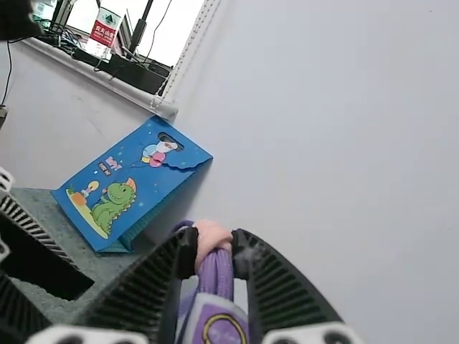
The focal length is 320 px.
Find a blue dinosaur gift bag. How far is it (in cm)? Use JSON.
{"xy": [112, 198], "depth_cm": 58.8}
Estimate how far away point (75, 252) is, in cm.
51.9
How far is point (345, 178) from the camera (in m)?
0.493
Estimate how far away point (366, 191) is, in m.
0.477
